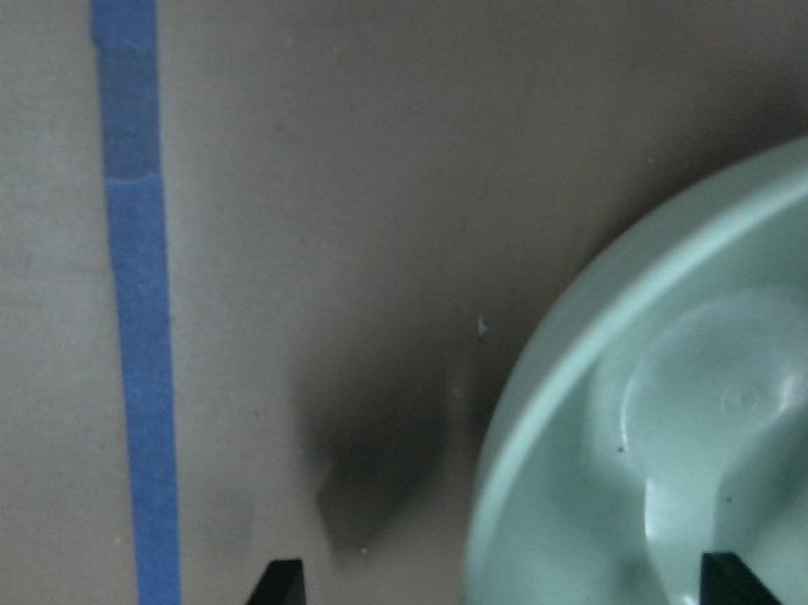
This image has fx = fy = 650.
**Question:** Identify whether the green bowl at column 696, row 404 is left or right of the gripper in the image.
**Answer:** right

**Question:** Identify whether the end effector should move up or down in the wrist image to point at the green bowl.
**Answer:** up

